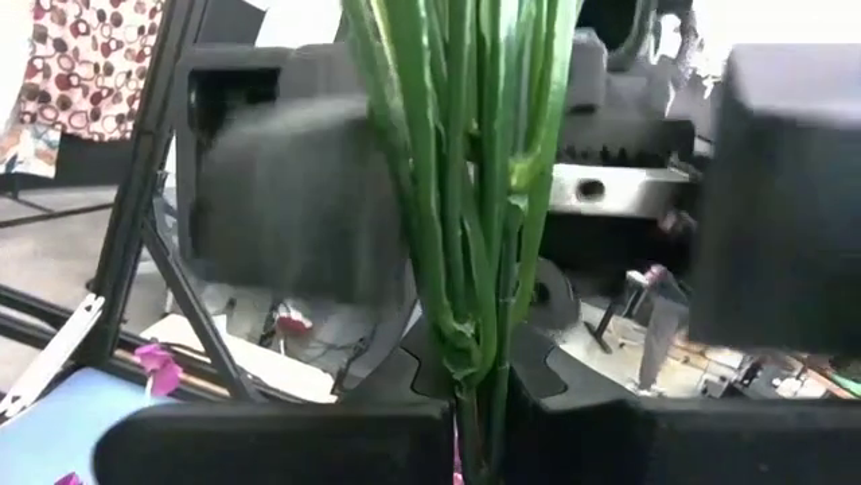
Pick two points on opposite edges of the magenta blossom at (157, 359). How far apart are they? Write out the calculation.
True size ≈ 3.0 cm
Edges: (150, 343), (170, 390)
Size in pixels = sqrt((170 - 150)^2 + (390 - 343)^2) = 51 px
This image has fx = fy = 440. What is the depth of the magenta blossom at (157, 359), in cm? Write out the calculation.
Distance = focal length * true size / size in pixels = 440 * 3.0 / 51 = 25.9 cm
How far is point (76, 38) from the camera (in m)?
2.587
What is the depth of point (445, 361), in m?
0.071
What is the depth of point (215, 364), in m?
0.600
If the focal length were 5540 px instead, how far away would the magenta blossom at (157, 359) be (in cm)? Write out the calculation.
Distance = focal length * true size / size in pixels = 5540 * 3.0 / 51 = 325.9 cm
